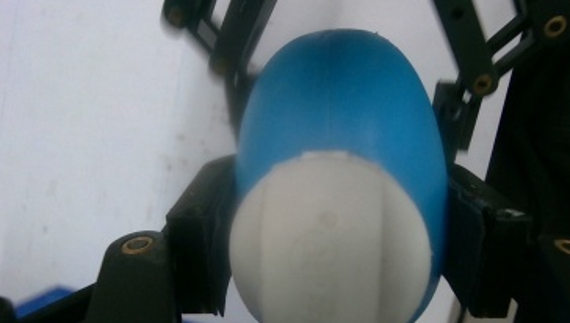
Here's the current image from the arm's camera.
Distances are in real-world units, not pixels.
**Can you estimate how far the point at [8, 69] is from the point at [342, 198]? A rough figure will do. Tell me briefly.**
Just about 43 centimeters.

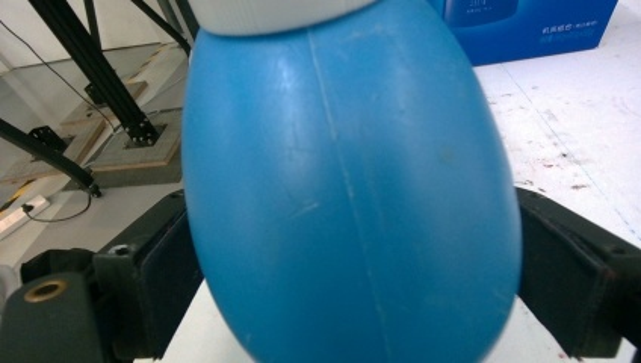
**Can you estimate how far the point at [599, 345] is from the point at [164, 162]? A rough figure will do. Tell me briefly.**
Just about 158 centimeters.

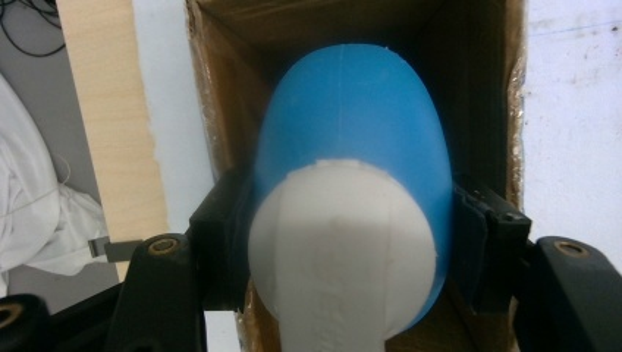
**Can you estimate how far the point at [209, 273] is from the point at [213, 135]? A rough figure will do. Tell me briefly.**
Just about 4 centimeters.

